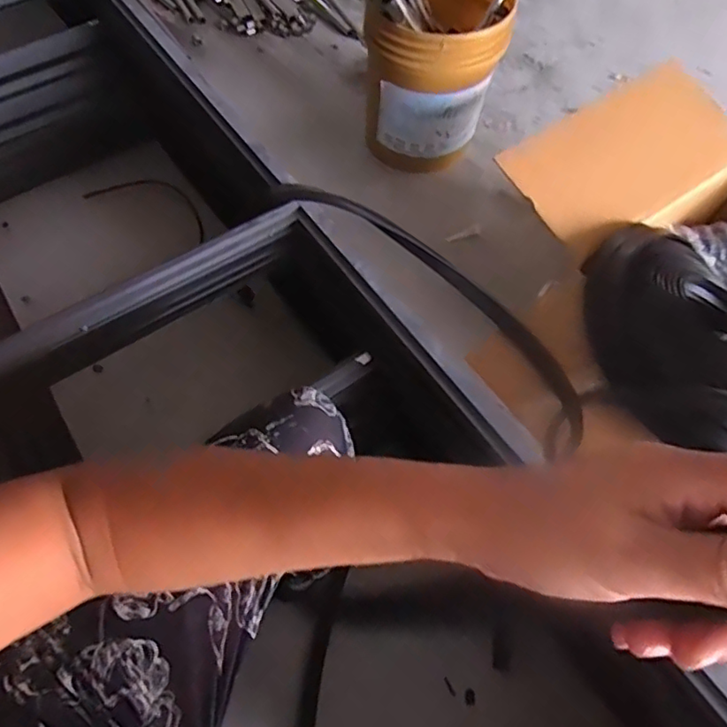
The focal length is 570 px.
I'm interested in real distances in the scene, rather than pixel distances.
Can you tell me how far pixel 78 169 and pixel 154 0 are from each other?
0.770m

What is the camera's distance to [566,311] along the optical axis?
38.28 inches

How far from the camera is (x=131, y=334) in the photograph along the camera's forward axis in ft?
2.611

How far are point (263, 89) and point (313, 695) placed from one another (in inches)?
59.61

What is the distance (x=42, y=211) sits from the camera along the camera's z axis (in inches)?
51.88

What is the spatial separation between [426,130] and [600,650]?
1031mm

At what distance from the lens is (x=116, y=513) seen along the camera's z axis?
0.288 meters

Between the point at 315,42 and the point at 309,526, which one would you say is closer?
the point at 309,526

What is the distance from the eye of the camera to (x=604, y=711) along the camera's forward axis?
2.832ft

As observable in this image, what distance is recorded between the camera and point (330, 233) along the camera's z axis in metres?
0.806

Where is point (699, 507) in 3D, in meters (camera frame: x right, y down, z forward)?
(0.114, 0.049, 0.212)

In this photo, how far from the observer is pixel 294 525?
279mm

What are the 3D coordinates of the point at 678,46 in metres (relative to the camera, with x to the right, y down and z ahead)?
(0.922, -0.939, 1.727)

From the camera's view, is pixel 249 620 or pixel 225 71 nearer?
pixel 249 620

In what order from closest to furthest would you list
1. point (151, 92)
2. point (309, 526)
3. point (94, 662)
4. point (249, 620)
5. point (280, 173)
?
point (309, 526) < point (94, 662) < point (249, 620) < point (280, 173) < point (151, 92)

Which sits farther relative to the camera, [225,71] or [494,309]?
[225,71]

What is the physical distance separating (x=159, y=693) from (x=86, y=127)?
1322 mm

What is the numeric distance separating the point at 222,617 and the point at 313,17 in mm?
1728

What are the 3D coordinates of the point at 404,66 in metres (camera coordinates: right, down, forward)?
(0.083, -0.619, 1.168)

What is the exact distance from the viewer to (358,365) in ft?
2.644

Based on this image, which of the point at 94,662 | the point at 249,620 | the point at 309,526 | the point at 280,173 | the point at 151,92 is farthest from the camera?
the point at 151,92

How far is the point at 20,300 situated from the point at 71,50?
585mm

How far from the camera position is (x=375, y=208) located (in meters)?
1.472
